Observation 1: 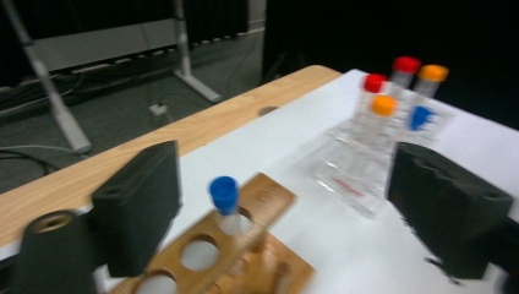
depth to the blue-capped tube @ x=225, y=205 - 14.4 cm
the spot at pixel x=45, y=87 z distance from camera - 127.7 cm
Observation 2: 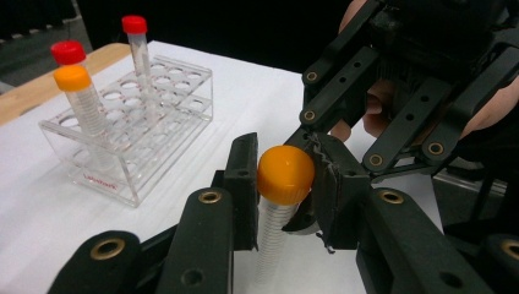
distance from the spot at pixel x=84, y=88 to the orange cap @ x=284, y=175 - 18.0 cm
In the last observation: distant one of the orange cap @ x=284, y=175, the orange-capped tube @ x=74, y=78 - the orange-capped tube
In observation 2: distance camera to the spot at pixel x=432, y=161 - 10.3 cm
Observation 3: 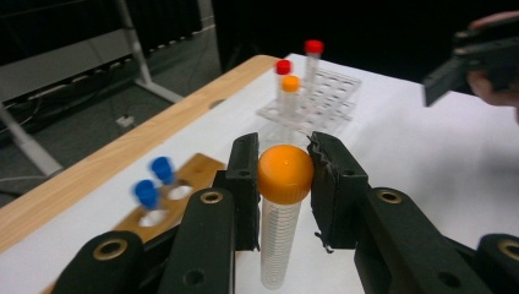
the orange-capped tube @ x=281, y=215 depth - 9.4 cm
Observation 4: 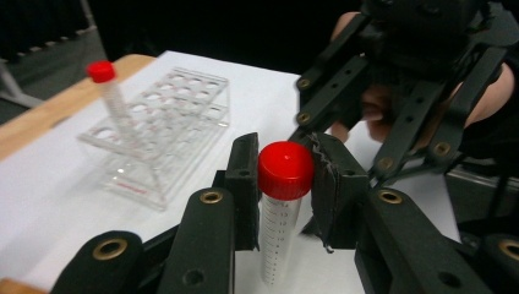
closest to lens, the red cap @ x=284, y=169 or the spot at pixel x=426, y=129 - the red cap @ x=284, y=169
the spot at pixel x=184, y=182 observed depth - 29.8 cm
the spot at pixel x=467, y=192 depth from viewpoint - 113.1 cm
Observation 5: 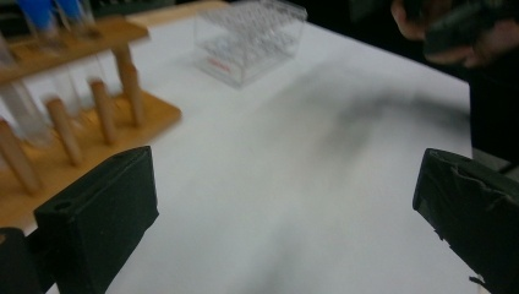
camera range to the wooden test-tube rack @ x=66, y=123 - 17.3 cm
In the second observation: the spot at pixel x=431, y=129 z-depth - 11.7 cm
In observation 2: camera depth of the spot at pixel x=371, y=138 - 35.6 cm
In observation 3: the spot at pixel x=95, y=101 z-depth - 172.0 cm
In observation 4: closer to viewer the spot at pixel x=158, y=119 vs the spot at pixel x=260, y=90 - the spot at pixel x=158, y=119
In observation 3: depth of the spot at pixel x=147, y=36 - 217.1 cm
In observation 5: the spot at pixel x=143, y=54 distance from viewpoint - 37.0 cm
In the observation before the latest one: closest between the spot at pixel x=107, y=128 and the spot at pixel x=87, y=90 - the spot at pixel x=107, y=128
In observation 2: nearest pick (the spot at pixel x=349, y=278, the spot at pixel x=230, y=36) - the spot at pixel x=349, y=278
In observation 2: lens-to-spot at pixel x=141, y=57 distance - 27.6 cm
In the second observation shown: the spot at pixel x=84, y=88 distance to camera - 19.1 cm
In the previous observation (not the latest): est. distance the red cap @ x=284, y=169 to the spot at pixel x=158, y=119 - 21.0 cm
